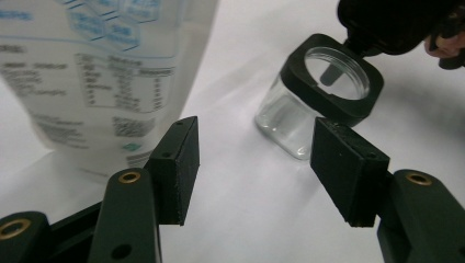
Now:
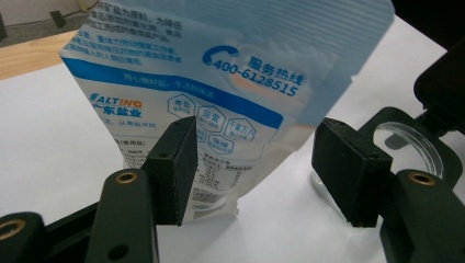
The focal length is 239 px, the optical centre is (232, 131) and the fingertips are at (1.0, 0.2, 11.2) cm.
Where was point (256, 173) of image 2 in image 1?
[180, 79]
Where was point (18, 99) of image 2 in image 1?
out of view
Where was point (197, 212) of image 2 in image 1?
[130, 157]
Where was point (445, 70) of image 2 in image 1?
out of view
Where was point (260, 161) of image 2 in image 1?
[179, 58]
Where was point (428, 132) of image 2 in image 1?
[353, 53]
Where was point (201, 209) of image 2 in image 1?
[133, 152]
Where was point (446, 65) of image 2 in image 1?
out of view
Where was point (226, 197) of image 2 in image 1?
[157, 127]
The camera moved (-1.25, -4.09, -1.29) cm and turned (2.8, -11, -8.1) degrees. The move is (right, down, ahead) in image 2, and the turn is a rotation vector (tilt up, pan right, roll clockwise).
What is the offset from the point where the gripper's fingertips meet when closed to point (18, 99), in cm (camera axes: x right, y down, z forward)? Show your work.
Same point in image 1: out of view, so can't triangulate
Depth ≈ 24.4 cm
Right of the camera ≈ -22.2 cm
Down from the camera ≈ -3.4 cm
Offset = (right, down, depth) − fingertips = (-22.2, -3.4, 24.4) − (1.0, 0.2, 11.2) = (-23.2, -3.6, 13.2) cm
If I closed now, would that point be between the fingertips? no
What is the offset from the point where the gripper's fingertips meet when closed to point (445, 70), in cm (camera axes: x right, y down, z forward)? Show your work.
Same point in image 1: out of view, so can't triangulate
Depth ≈ 18.5 cm
Right of the camera ≈ 16.7 cm
Down from the camera ≈ -4.8 cm
Offset = (right, down, depth) − fingertips = (16.7, -4.8, 18.5) − (1.0, 0.2, 11.2) = (15.7, -5.0, 7.3) cm
If I closed now, would that point be between the fingertips? no
